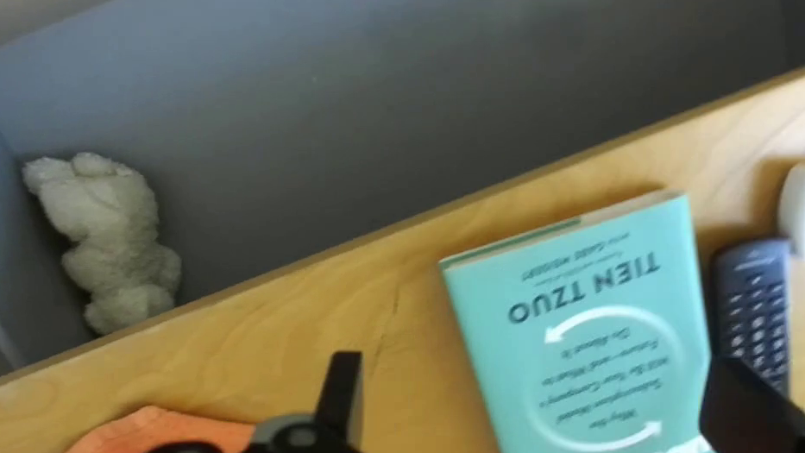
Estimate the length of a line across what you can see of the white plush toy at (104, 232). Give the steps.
True span ≈ 8.7 cm
Edges: (70, 248), (158, 209)
Span in the image = √((158 − 70)² + (248 − 209)²) = 96 px
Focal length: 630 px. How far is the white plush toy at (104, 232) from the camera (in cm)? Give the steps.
Depth = focal length × true span ÷ span in the image = 630 × 8.7 ÷ 96 = 57.1 cm
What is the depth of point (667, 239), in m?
0.400
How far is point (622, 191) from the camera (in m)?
0.411
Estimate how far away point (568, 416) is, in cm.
44.4
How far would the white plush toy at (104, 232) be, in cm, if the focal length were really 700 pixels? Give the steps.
Depth = focal length × true span ÷ span in the image = 700 × 8.7 ÷ 96 = 63.4 cm
